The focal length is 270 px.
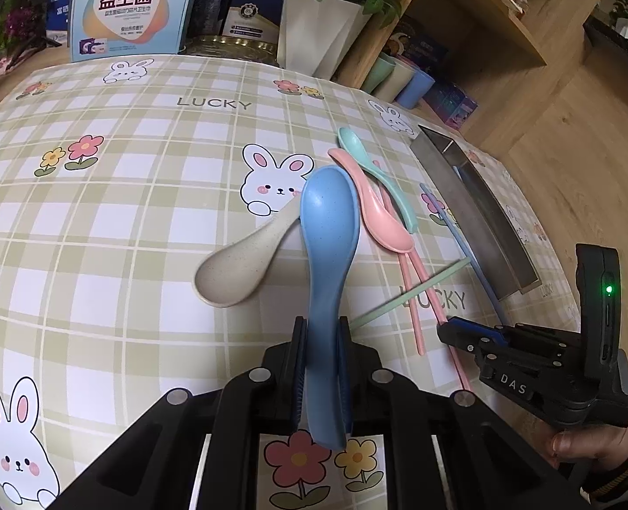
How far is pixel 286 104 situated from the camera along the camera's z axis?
324 millimetres

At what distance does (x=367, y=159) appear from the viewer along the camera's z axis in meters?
0.30

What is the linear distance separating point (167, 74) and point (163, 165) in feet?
0.69

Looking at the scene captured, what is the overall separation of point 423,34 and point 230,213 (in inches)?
31.31

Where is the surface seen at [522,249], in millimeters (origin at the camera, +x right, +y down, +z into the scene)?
(294, -8, 300)

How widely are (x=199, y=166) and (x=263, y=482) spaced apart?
243 millimetres

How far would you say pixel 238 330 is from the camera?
0.523 feet

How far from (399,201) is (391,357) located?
0.505ft

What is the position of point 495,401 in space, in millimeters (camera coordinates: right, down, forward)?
(179, 146, 194)

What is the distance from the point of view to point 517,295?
30.1 cm

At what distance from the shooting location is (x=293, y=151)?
0.27 m

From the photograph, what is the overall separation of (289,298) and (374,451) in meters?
0.12

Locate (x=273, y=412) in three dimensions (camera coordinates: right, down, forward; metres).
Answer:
(-0.011, 0.044, 0.066)

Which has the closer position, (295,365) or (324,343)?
(295,365)

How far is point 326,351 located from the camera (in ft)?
0.36

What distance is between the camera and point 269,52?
491 millimetres

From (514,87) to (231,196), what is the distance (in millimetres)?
761

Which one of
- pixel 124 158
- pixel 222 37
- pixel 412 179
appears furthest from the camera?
pixel 222 37

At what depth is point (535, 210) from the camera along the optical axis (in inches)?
21.92

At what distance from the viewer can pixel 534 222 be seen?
1.677 feet

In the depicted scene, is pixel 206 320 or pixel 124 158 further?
pixel 124 158

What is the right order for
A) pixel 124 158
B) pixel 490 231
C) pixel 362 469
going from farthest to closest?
pixel 490 231 → pixel 124 158 → pixel 362 469

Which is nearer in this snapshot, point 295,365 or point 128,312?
point 295,365
